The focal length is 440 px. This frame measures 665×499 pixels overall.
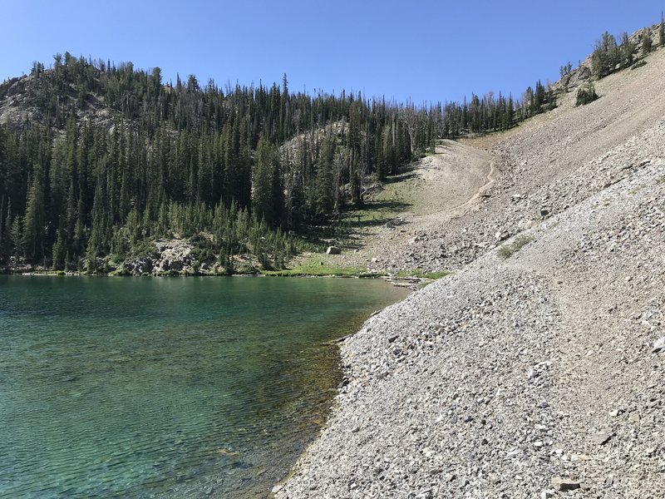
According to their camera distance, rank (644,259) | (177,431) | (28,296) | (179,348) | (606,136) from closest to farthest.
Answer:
(177,431) < (644,259) < (179,348) < (28,296) < (606,136)

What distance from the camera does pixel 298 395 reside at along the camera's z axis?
1855cm

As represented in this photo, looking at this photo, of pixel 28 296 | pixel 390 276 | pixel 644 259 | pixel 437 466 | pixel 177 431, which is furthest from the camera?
pixel 390 276

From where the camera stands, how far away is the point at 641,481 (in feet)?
25.0

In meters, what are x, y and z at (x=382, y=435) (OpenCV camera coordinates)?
(1.48, 5.46, 12.87)

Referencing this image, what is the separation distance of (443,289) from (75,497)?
2303 centimetres

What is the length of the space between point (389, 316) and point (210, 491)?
18.1 metres

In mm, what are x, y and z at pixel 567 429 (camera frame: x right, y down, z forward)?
(5382, 4124, 10039)

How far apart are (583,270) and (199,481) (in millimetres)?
18816

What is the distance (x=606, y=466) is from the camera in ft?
27.5

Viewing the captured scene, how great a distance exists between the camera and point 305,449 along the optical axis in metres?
13.7

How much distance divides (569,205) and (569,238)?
27.2 metres

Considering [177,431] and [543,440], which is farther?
[177,431]

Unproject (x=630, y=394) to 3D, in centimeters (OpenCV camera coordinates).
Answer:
(705, 343, 1037)

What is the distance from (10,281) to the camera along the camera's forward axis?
7500 centimetres

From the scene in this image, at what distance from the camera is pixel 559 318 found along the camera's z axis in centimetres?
1725

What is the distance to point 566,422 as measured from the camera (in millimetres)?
10352

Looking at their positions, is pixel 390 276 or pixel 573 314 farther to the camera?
pixel 390 276

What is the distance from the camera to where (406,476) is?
1024cm

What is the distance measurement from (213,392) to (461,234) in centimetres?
5792

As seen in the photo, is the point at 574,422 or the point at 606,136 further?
the point at 606,136

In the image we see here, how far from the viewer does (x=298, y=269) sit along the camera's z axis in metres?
77.9

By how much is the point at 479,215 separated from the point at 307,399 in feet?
217
